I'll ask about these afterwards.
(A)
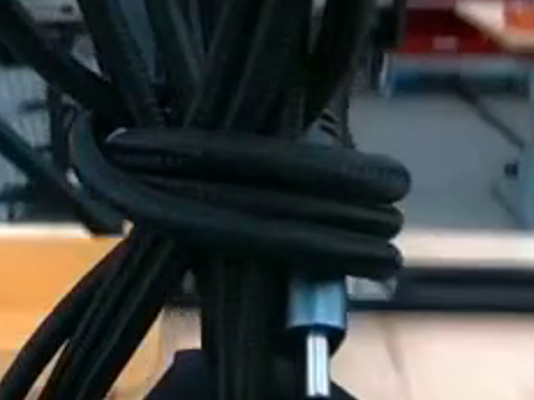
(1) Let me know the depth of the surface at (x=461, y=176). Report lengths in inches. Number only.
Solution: 127.7
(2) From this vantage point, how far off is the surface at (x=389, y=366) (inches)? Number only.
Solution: 25.2
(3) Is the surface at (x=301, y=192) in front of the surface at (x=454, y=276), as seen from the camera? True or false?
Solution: True.
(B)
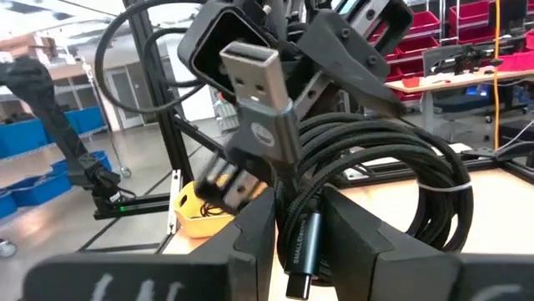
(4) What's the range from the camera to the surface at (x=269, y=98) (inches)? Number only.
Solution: 3.1
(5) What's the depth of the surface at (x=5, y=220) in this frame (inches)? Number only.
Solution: 91.0
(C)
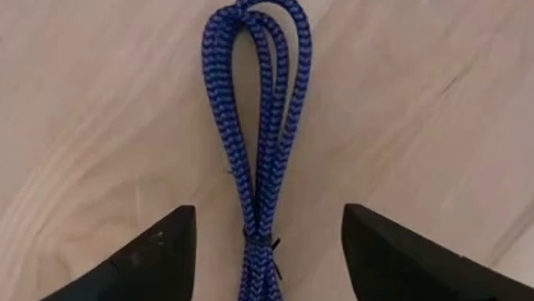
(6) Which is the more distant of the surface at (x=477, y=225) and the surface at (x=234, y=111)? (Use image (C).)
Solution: surface at (x=477, y=225)
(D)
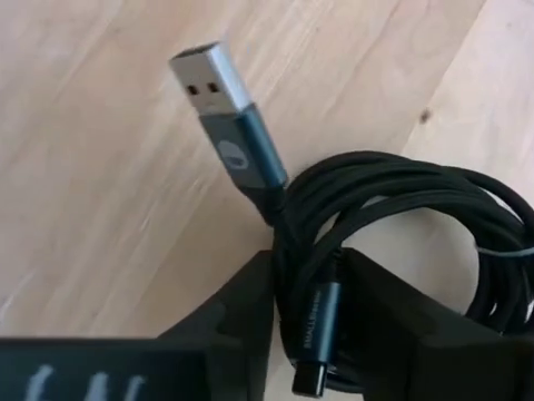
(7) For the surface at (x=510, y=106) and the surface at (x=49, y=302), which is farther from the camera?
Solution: surface at (x=510, y=106)
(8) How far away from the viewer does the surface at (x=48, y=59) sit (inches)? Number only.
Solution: 3.1
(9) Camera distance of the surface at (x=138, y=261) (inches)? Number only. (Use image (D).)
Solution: 3.3
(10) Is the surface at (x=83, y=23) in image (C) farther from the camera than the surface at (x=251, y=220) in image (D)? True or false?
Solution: True.
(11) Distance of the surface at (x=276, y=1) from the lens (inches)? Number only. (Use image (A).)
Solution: 3.3
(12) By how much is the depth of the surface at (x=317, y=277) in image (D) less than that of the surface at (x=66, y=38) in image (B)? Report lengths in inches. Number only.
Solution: 143.7
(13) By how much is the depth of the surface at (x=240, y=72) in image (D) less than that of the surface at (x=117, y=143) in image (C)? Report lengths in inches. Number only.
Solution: 1.6
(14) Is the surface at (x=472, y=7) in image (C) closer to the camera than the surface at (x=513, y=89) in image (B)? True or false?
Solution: True.
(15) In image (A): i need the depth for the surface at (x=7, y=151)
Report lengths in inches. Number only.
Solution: 25.2
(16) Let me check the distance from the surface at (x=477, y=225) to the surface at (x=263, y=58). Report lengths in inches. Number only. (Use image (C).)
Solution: 3.7
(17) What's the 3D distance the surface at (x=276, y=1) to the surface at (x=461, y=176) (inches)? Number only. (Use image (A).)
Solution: 128.1
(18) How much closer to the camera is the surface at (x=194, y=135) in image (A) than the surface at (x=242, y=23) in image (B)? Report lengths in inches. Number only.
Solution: 3.0
